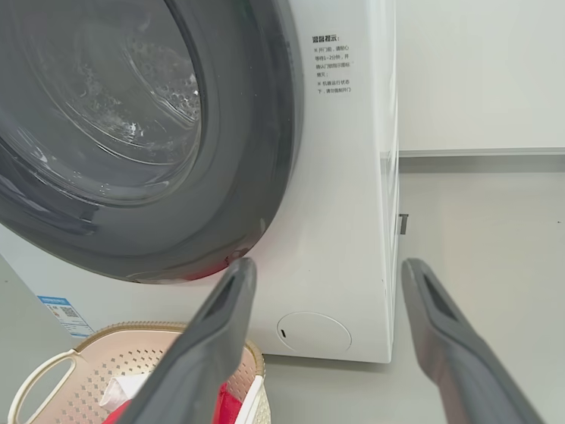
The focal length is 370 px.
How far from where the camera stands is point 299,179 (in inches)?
14.11

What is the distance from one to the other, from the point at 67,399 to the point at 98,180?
27.9 centimetres

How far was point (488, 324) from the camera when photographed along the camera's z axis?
558mm

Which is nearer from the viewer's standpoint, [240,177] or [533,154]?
[240,177]

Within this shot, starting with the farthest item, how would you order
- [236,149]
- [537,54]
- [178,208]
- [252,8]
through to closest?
1. [537,54]
2. [178,208]
3. [236,149]
4. [252,8]

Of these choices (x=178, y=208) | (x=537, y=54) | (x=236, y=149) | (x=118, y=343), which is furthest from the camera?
(x=537, y=54)

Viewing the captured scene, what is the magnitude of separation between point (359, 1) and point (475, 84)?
0.665m

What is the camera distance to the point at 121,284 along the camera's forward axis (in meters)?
0.534

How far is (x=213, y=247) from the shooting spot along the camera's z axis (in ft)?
1.258

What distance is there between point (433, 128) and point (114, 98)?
72.4cm

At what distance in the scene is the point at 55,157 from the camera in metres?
0.463

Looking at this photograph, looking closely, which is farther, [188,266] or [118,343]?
[118,343]

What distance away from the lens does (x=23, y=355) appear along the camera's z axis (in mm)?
701

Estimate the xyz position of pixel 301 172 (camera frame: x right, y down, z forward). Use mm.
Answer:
(17, -37, 353)

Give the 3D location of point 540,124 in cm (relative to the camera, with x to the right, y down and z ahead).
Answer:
(58.0, -20.0, 80.5)

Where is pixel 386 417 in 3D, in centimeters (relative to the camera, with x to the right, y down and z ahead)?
(13.4, 26.9, 46.3)

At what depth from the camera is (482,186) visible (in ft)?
2.867

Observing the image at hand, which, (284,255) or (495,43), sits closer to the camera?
(284,255)

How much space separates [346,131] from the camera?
319mm

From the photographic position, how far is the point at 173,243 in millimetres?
401

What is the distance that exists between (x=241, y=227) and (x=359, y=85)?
16.5 cm

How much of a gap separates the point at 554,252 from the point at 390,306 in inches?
16.83

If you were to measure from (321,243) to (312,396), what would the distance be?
25.1 cm
